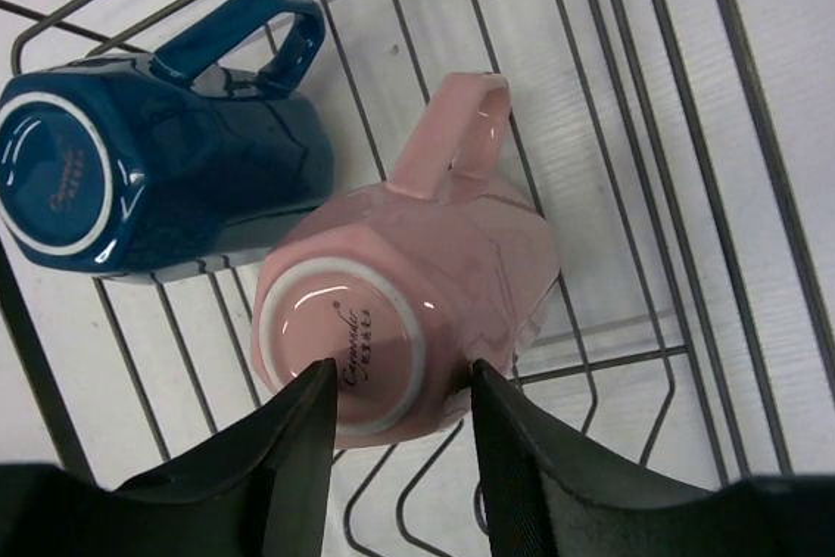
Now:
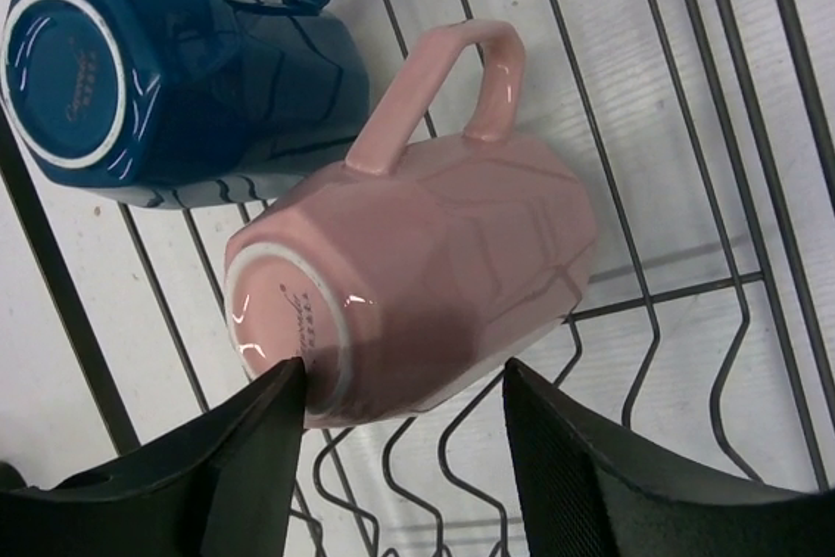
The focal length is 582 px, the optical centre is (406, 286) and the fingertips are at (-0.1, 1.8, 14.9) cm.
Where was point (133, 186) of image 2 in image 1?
[116, 271]
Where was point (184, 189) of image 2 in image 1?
[163, 268]
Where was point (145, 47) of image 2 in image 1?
[131, 149]
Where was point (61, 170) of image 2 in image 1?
[45, 256]
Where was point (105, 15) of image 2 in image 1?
[93, 118]
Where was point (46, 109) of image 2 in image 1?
[31, 201]
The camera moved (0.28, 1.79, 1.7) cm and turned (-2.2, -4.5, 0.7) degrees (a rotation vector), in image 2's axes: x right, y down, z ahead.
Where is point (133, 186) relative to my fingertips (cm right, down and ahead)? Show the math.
Same point in image 1: (116, 271)
Lens distortion: small
With the camera's turn undone = (116, 271) rotated by (2.2, 4.5, -0.7) degrees = (170, 253)
Disparity in y = 253 − 186 = 67 px
Pixels from centre = 253 − 286 = -33 px
Depth = (focal length × move down − pixels from centre × move ahead) ÷ disparity = (582 × 1.79 − (-33) × 1.7) ÷ 67 = (1041.78 − (-56.1)) ÷ 67 = 1097.88 ÷ 67 = 16.4 cm
Right of the camera = (x − centre x) × depth ÷ focal length = (133 − 406) × 16.4 ÷ 582 = -7.7 cm
Down from the camera = (y − centre y) × depth ÷ focal length = (186 − 286) × 16.4 ÷ 582 = -2.8 cm
Offset = (right, down, depth) − fingertips = (-7.7, -2.8, 16.4) − (-0.1, 1.8, 14.9) = (-7.6, -4.6, 1.5) cm
Between the fingers? no
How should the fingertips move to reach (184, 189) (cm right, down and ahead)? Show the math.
Same point in image 1: (163, 268)
Lens distortion: small
With the camera's turn undone = (163, 268) rotated by (2.2, 4.5, -0.7) degrees = (214, 249)
Disparity in y = 249 − 189 = 60 px
Pixels from centre = 249 − 286 = -37 px
Depth = (focal length × move down − pixels from centre × move ahead) ÷ disparity = (582 × 1.79 − (-37) × 1.7) ÷ 60 = (1041.78 − (-62.9)) ÷ 60 = 1104.68 ÷ 60 = 18.4 cm
Right of the camera = (x − centre x) × depth ÷ focal length = (184 − 406) × 18.4 ÷ 582 = -7.0 cm
Down from the camera = (y − centre y) × depth ÷ focal length = (189 − 286) × 18.4 ÷ 582 = -3.1 cm
Offset = (right, down, depth) − fingertips = (-7.0, -3.1, 18.4) − (-0.1, 1.8, 14.9) = (-6.9, -4.9, 3.5) cm
Between the fingers? no
